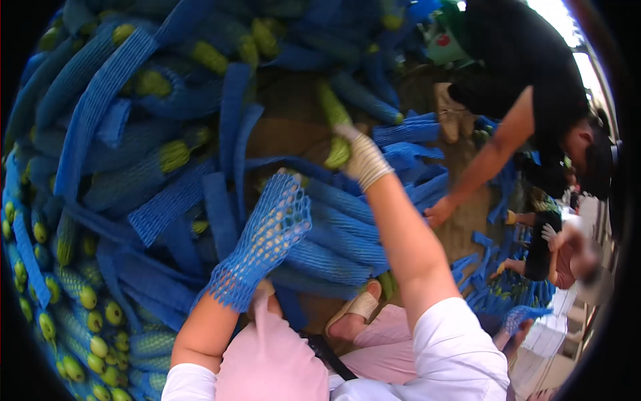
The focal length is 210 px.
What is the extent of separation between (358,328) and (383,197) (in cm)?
40.6

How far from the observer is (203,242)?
37.7 cm

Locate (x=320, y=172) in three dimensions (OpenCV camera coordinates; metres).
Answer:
(0.021, -0.052, 0.504)

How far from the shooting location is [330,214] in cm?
45.6

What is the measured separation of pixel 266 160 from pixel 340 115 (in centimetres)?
18.6

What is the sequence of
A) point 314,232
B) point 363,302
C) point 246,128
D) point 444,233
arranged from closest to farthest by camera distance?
point 246,128
point 314,232
point 363,302
point 444,233

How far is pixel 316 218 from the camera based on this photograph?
0.44 metres

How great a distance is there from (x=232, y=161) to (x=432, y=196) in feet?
1.92

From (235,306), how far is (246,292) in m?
0.03

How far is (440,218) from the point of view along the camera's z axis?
0.57 m

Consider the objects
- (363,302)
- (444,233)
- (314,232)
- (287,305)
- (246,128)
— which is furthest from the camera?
(444,233)

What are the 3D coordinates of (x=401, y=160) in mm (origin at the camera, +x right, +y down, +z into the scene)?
(241, -90, 510)

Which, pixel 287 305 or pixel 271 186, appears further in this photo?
pixel 287 305

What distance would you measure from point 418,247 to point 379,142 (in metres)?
0.36

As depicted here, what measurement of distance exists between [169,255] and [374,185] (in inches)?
16.40

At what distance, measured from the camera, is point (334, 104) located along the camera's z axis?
426mm

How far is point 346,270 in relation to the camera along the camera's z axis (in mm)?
415

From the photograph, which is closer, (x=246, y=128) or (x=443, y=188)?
(x=246, y=128)

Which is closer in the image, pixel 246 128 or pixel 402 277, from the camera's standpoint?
pixel 402 277

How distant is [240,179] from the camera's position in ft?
1.22

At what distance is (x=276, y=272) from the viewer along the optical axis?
1.431ft

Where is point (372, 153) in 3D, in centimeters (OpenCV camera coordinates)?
(10.3, -7.0, 33.8)

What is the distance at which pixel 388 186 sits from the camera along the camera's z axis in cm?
31.9
